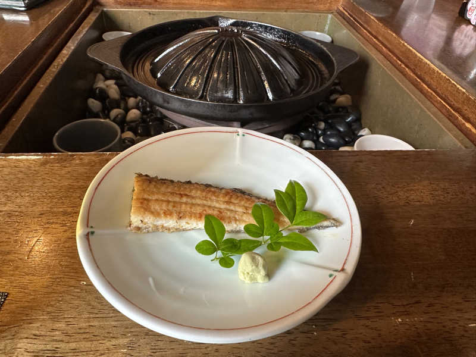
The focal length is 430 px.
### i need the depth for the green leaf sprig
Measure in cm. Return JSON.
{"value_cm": 33.0}

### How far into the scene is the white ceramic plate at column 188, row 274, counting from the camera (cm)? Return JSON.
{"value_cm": 31.6}

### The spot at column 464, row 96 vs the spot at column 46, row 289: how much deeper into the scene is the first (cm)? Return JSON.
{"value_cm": 17.8}

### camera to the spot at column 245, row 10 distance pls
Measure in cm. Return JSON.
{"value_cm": 82.2}

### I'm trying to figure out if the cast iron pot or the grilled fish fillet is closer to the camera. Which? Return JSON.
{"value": "grilled fish fillet"}

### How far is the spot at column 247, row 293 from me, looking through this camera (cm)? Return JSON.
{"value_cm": 30.4}

